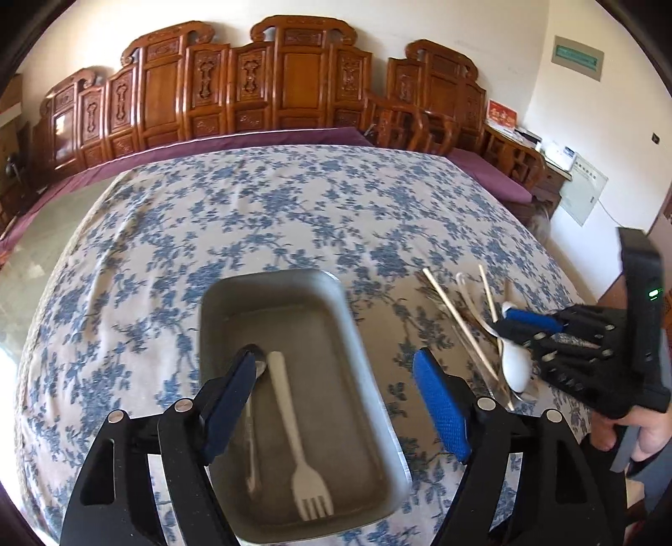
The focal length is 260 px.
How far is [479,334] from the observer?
0.271 metres

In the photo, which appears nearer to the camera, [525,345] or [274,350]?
[525,345]

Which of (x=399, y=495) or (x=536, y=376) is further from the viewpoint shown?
(x=536, y=376)

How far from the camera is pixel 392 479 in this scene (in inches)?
5.79

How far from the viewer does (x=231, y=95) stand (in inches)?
35.30

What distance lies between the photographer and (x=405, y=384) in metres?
0.224

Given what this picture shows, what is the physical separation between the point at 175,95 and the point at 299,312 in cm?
130.5

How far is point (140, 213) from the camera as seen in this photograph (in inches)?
13.82

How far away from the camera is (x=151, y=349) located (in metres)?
0.208

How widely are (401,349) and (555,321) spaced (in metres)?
0.155

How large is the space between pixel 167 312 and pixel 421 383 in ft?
0.855

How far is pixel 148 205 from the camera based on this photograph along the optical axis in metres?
0.369

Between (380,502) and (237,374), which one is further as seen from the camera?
(380,502)

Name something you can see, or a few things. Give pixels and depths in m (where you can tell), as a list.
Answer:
- tablecloth (272, 201): 0.398 m
- purple-cushioned bench (496, 177): 0.985 m
- white plastic fork (290, 424): 0.186 m
- grey rectangular tray (218, 318): 0.218 m
- thin clear utensil (251, 444)

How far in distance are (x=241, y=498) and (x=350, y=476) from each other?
8.8 centimetres

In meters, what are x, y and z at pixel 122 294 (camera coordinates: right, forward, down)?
(-0.267, 0.242, 0.011)

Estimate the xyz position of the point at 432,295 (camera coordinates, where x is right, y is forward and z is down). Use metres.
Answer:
(0.120, 0.304, 0.011)

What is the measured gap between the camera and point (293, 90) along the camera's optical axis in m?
0.964
